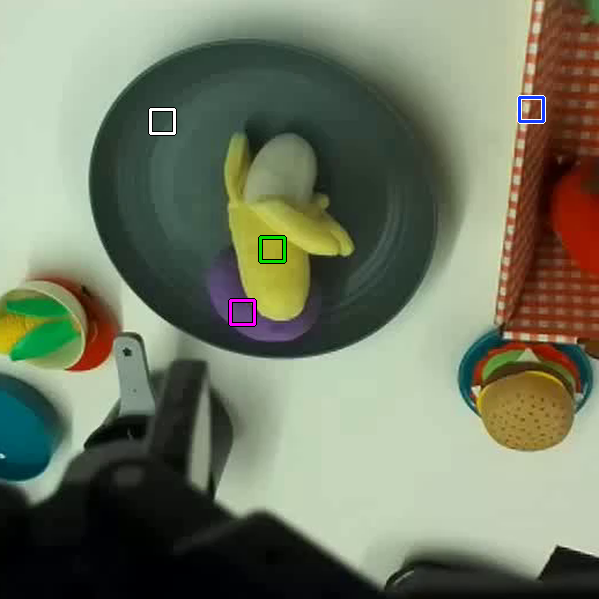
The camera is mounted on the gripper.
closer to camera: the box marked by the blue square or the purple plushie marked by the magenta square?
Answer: box
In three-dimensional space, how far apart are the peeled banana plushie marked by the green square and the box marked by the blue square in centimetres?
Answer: 18.6
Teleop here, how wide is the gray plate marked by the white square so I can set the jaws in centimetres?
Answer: 26.0
